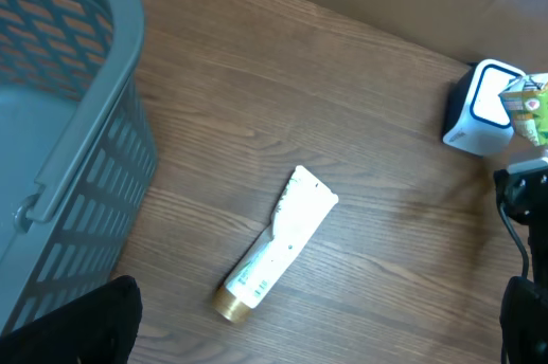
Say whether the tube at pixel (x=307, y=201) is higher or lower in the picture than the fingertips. Higher
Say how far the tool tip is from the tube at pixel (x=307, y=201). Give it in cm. Around 36.8 cm
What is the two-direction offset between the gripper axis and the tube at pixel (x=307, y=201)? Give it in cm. Left: 1.1 cm / down: 16.4 cm
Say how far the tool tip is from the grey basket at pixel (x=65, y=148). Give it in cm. Around 18.0 cm
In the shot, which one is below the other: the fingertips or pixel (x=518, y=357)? Pixel (x=518, y=357)
